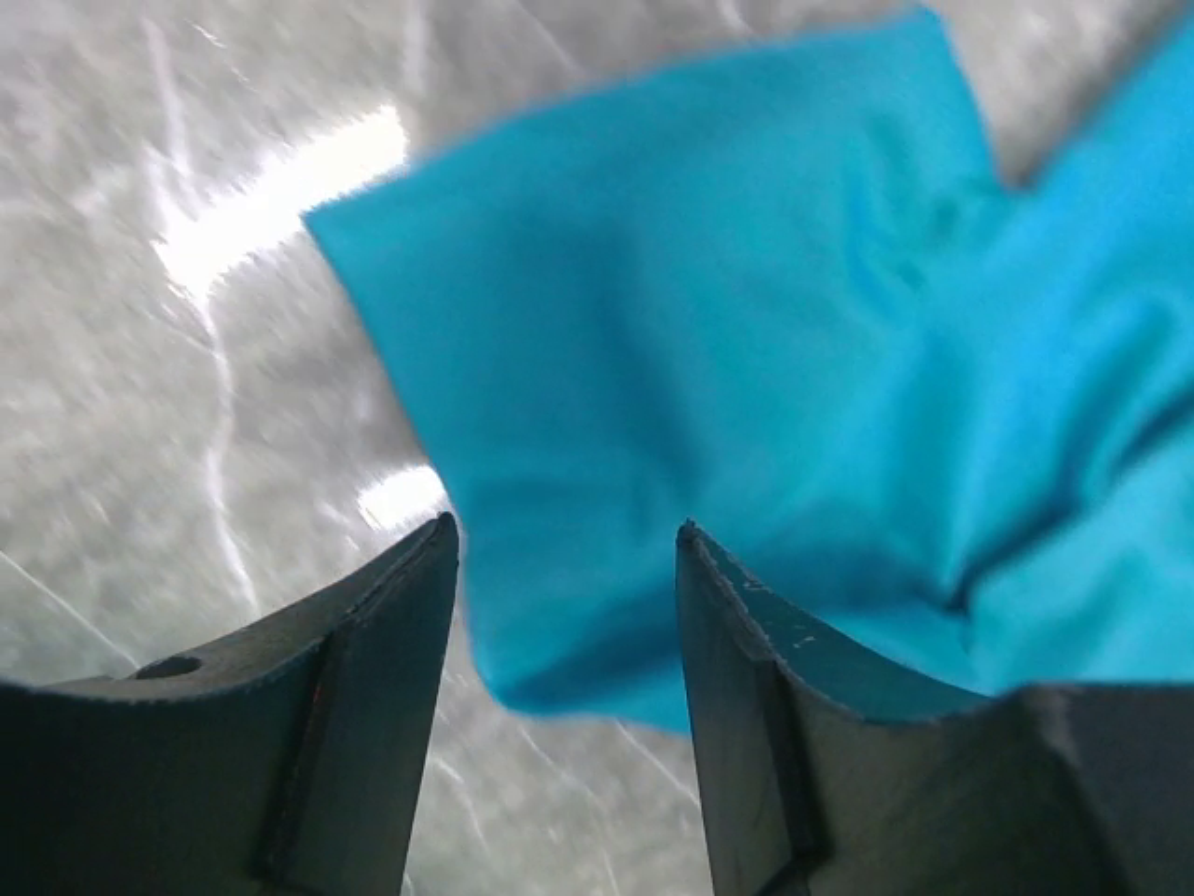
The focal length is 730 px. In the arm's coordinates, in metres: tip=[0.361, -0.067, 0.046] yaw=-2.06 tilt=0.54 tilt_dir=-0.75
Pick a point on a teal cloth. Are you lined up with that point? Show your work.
Teal cloth: at (739, 294)
Where the gripper would land: (550, 474)
Gap right in the picture ≈ 0.045 m
Gap up in the picture ≈ 0.044 m
Picture right, in the arm's axes = (cos(yaw), sin(yaw)) = (cos(-2.06), sin(-2.06)) = (-0.470, -0.883)
Picture up, in the arm's axes = (-sin(yaw), cos(yaw)) = (0.883, -0.470)
Move = gap right × picture right + gap up × picture up = 0.045 × (-0.470, -0.883) + 0.044 × (0.883, -0.470) = (0.018, -0.060) m
Goal = tip + move = (0.361, -0.067) + (0.018, -0.060) = (0.379, -0.127) m
Distance to move = √(0.018² + (-0.060)²) = 0.063 m
Lined up (within 0.02 m)? 0.063 ≥ 0.02, so no
